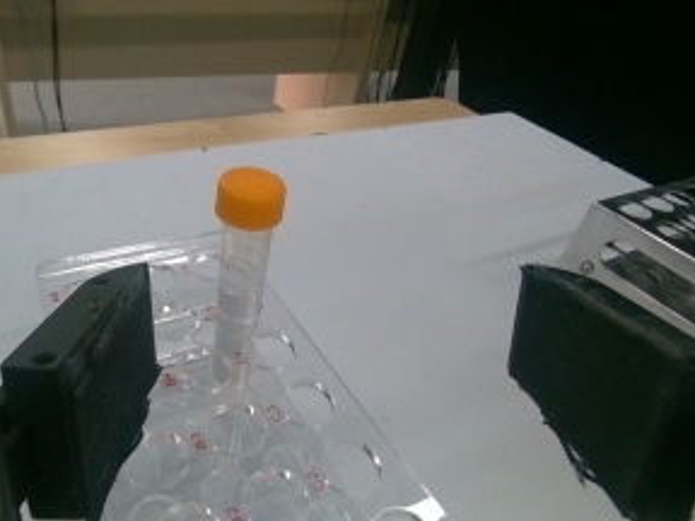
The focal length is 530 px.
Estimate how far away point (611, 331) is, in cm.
7.9
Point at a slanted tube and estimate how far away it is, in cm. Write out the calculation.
Position in the image: (252, 189)
Opposite edges: (227, 385), (254, 168)
Size in the image = √((254 - 227)² + (385 - 168)²) = 219 px
Actual size ≈ 6.9 cm
Distance from the camera = focal length · actual size / size in the image = 530 · 6.9 / 219 = 16.7 cm
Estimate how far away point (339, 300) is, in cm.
31.5
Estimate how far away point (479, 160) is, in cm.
50.1
